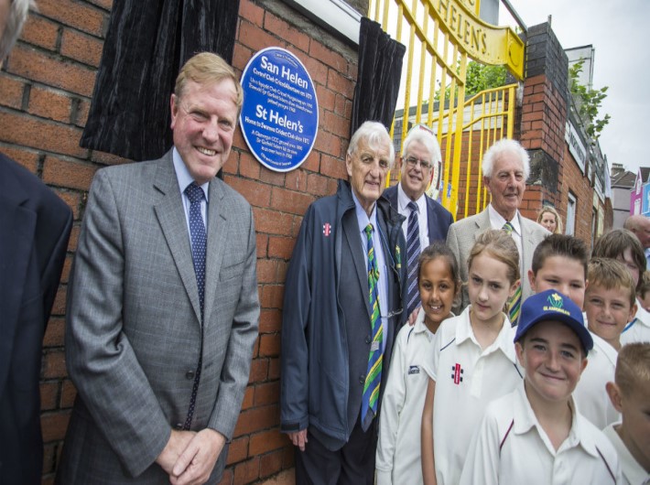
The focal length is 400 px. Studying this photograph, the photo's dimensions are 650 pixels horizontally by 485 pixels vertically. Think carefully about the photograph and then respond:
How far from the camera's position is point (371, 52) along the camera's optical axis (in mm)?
2557

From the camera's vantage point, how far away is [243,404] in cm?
207

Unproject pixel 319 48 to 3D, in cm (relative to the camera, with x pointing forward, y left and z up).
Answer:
(244, 4, 117)

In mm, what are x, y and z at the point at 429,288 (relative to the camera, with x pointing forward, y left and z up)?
(2117, -551, -243)

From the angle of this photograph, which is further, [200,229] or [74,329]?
[200,229]

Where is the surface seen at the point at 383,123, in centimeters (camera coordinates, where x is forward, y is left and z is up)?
(269, -39, 80)

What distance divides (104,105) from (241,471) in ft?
5.97

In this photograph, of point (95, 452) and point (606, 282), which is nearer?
point (95, 452)

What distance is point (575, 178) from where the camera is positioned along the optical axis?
705 centimetres

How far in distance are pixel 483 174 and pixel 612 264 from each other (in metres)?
1.06

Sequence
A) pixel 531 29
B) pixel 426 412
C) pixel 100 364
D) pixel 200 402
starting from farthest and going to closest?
pixel 531 29, pixel 426 412, pixel 200 402, pixel 100 364

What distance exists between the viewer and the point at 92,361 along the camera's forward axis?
116 centimetres

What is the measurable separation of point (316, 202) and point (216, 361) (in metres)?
1.03

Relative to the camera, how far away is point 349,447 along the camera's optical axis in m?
2.05

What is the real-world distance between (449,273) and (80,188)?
1.72m

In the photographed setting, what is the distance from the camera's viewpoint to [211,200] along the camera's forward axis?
5.04 feet

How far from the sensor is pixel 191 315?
1342mm

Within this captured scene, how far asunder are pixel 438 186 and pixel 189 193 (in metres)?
2.57

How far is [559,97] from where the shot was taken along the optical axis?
516 cm

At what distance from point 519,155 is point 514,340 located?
5.15 ft

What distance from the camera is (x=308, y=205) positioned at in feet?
7.88

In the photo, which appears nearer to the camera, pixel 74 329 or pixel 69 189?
pixel 74 329

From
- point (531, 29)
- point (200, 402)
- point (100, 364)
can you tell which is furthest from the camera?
point (531, 29)
